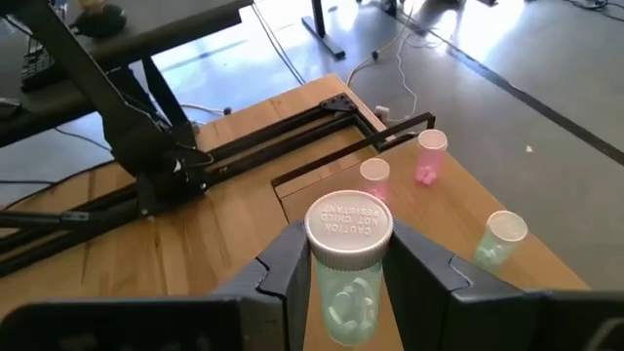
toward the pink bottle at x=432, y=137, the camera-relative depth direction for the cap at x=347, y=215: farther
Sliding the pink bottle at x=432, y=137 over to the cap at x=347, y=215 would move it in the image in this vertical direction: down.
